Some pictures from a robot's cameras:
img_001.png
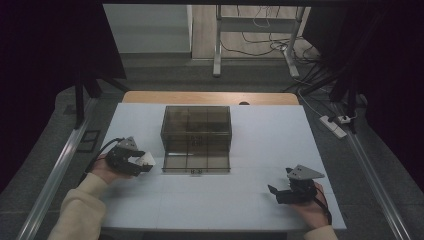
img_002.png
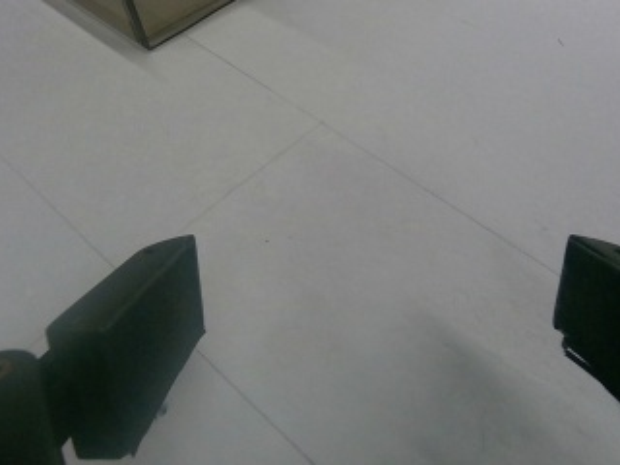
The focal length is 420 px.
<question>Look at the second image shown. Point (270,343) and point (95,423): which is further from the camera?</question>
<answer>Of point (270,343) and point (95,423), the one sitting further away is point (270,343).</answer>
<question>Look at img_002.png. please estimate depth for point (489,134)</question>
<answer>Point (489,134) appears at a camera distance of 7.1 in.</answer>
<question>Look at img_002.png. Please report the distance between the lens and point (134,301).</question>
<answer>The camera is separated from point (134,301) by 2.7 in.</answer>
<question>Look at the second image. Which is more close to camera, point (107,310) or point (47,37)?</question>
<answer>Of point (107,310) and point (47,37), the lower depth value goes to point (107,310).</answer>
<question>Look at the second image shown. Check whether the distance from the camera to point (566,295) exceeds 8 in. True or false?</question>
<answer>false</answer>
